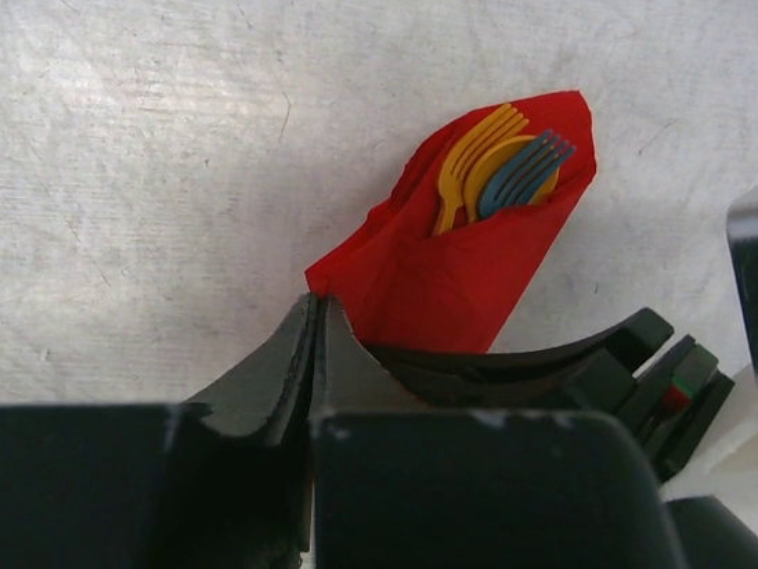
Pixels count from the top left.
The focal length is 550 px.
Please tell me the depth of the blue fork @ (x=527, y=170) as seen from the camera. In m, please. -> 0.233 m
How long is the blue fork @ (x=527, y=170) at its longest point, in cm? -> 4.9 cm
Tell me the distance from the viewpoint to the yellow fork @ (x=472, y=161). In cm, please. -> 23.2 cm
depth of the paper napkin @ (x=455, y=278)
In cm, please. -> 23.0 cm
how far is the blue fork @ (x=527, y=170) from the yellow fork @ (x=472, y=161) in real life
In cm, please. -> 2.4 cm
